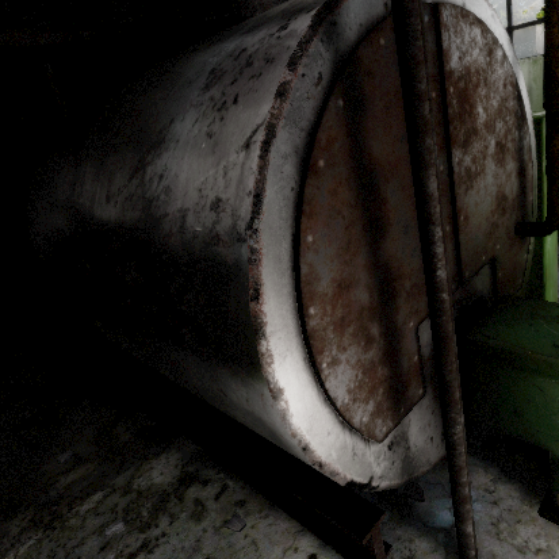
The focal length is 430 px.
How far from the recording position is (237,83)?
2200 millimetres

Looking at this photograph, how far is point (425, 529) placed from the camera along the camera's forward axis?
3171 millimetres

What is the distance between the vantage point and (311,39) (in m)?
1.98

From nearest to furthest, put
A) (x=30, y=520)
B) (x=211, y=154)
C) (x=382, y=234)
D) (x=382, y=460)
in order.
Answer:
(x=211, y=154) → (x=382, y=234) → (x=382, y=460) → (x=30, y=520)

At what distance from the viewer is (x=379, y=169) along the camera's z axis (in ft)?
7.78

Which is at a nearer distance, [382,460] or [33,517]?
[382,460]

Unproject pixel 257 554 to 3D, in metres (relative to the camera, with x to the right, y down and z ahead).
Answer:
(-0.15, 2.06, 3.39)

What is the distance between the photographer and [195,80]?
2.64 metres

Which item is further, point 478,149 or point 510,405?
point 478,149

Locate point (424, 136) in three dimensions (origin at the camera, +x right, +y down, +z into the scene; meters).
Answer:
(0.63, -0.63, 1.81)

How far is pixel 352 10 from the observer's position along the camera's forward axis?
2.12 meters

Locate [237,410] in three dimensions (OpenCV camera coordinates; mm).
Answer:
(-248, 808, 2766)

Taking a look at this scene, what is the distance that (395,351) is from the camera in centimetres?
273

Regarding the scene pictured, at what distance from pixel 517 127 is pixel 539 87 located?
551 cm

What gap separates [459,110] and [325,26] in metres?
1.32

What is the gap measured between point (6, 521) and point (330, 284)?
4198mm

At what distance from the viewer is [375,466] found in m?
2.82

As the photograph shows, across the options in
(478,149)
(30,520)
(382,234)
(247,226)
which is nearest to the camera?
(247,226)

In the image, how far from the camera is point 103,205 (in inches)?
127

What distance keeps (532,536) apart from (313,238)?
2654 mm

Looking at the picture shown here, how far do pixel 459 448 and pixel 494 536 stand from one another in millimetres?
1093

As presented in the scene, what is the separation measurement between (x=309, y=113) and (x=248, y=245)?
71 cm

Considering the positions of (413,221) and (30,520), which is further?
(30,520)
